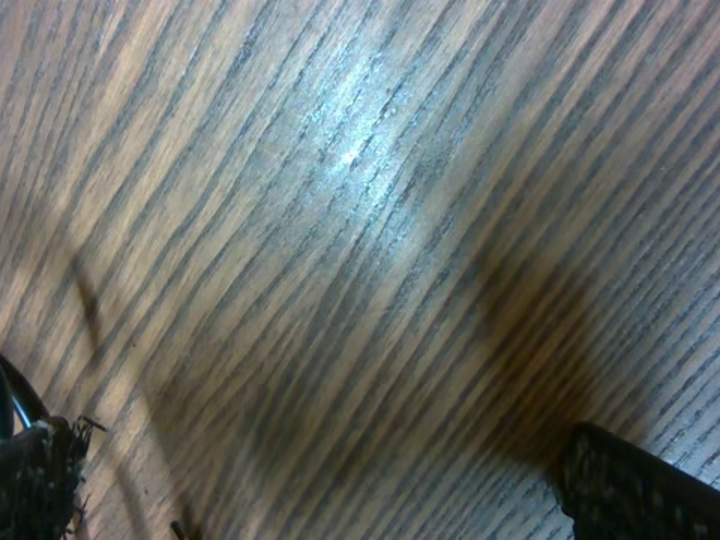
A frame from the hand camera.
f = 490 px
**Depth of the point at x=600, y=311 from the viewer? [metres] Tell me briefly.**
The camera is separated from the point at x=600, y=311 by 0.095 meters.

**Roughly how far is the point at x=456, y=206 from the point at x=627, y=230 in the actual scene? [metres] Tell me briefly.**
Measured in 3D, the distance from the point at x=456, y=206 to the point at x=627, y=230 is 0.031 meters.

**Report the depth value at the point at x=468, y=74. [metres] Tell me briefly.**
In this image, the depth of the point at x=468, y=74 is roughly 0.092 meters.

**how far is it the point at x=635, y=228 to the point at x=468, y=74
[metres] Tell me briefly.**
Straight-line distance, the point at x=635, y=228 to the point at x=468, y=74: 0.042 meters.

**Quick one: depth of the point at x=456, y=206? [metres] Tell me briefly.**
Looking through the camera, the point at x=456, y=206 is about 0.097 meters away.

